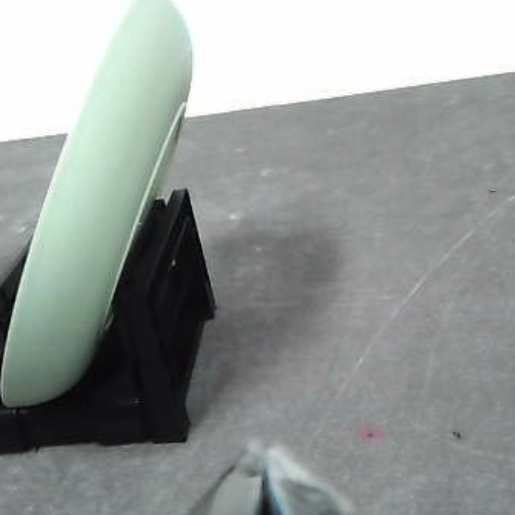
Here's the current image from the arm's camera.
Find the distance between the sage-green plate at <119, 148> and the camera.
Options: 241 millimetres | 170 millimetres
241 millimetres
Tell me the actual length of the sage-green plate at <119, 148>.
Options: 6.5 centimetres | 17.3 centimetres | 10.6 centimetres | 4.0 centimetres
17.3 centimetres
